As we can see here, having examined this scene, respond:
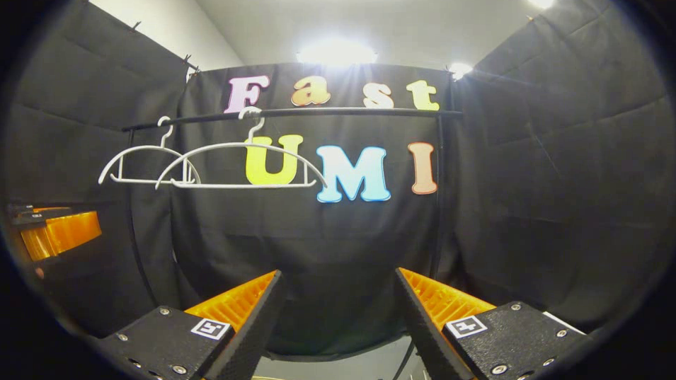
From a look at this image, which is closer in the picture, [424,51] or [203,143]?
[203,143]

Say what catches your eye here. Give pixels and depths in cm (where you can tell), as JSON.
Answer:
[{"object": "hangers", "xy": [134, 180]}, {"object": "rail", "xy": [289, 112], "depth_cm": 43.8}]

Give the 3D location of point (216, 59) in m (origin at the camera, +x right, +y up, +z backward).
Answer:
(-1.635, 1.926, -2.218)

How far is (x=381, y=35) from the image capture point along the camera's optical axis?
219.2 cm

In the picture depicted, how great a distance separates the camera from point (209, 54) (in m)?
2.039

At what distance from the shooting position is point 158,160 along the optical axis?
37.75 inches

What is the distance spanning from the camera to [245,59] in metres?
2.629

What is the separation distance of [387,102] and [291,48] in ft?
7.352

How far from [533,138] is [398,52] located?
2.777 m

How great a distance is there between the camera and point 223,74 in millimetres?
1169

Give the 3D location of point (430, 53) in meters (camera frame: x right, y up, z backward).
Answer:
(1.317, 2.142, -2.446)

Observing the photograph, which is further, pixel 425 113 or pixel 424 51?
pixel 424 51

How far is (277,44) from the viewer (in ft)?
7.699

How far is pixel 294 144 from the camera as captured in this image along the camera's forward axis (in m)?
1.119

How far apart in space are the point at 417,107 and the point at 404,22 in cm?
184.8

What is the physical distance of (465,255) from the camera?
0.925 metres

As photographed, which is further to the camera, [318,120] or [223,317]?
[318,120]

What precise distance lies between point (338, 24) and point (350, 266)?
9.117ft
